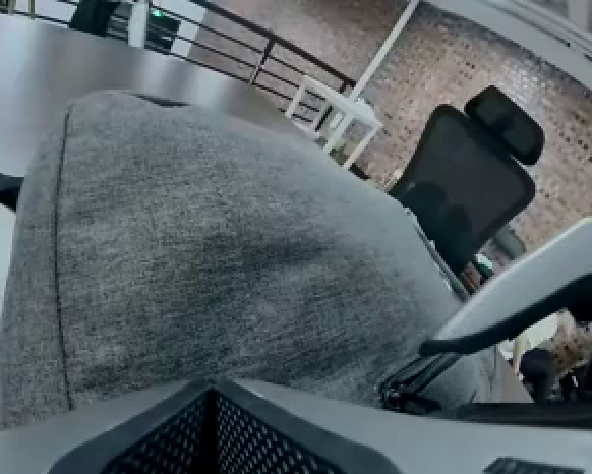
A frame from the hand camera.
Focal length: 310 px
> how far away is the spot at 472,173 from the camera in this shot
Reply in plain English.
Looking through the camera, the spot at 472,173 is about 116.1 cm away.
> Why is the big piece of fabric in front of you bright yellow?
It isn't yellow; it's grey.
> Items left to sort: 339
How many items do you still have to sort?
I still have 339 items to sort.
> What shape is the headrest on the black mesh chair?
It is roughly a rectangle with rounded corners.
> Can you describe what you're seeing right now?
I see a large grey fabric item close up on a surface, with a black mesh office chair, a small white table, a railing and a brick wall behind it.
